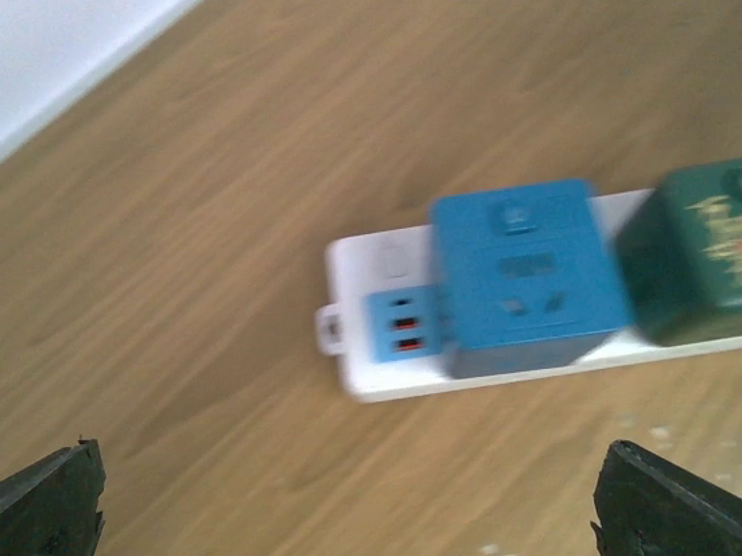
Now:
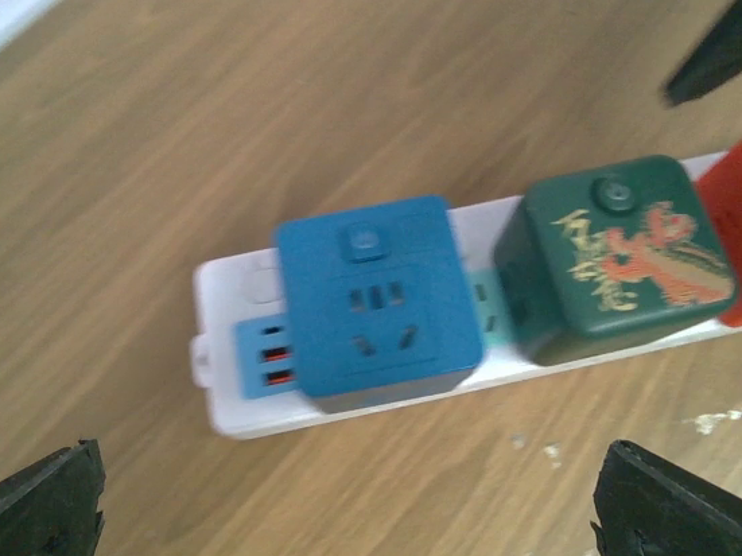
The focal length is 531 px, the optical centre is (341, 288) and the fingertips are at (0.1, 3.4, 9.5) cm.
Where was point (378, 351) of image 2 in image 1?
[527, 313]
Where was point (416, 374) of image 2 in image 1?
[562, 334]
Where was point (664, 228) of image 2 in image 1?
out of view
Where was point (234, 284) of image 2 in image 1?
[367, 260]
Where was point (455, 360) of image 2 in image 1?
[599, 323]
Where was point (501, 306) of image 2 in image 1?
[623, 288]
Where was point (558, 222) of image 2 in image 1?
[694, 207]
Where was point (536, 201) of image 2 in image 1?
[672, 187]
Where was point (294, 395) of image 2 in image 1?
[423, 361]
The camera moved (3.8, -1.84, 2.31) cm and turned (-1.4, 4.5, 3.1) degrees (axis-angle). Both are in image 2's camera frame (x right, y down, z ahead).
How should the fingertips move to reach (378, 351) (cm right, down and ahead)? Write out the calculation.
In image 1: (527, 313)
Lens distortion: small
Without the rotation = (527, 313) rotated by (1.4, -4.5, -3.1) degrees = (482, 291)
Shift in x = 482 - 378 = 104 px
Pixels from centre = 482 - 341 = 141 px
Depth = (focal length * move right - pixels from centre * move ahead) / shift = (531 * 3.8 - 141 * 2.31) / 104 = (2017.8 - 325.71) / 104 = 1692.09 / 104 = 16.3 cm
Right of the camera = (x - centre x) * depth / focal length = (378 - 341) * 16.3 / 531 = 1.1 cm
Down from the camera = (y - centre y) * depth / focal length = (351 - 288) * 16.3 / 531 = 1.9 cm
From the fingertips = (right, down, depth) - fingertips = (1.1, 1.9, 16.3) - (0.1, 3.4, 9.5) = (1.0, -1.5, 6.8) cm
Would the fingertips close on that exact spot? no
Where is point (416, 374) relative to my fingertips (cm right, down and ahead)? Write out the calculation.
In image 1: (562, 334)
Lens distortion: small
Without the rotation = (562, 334) rotated by (1.4, -4.5, -3.1) degrees = (516, 309)
Shift in x = 516 - 416 = 100 px
Pixels from centre = 516 - 341 = 175 px
Depth = (focal length * move right - pixels from centre * move ahead) / shift = (531 * 3.8 - 175 * 2.31) / 100 = (2017.8 - 404.25) / 100 = 1613.55 / 100 = 16.1 cm
Right of the camera = (x - centre x) * depth / focal length = (416 - 341) * 16.1 / 531 = 2.3 cm
Down from the camera = (y - centre y) * depth / focal length = (374 - 288) * 16.1 / 531 = 2.6 cm
From the fingertips = (right, down, depth) - fingertips = (2.3, 2.6, 16.1) - (0.1, 3.4, 9.5) = (2.2, -0.8, 6.6) cm
Would the fingertips close on that exact spot? no
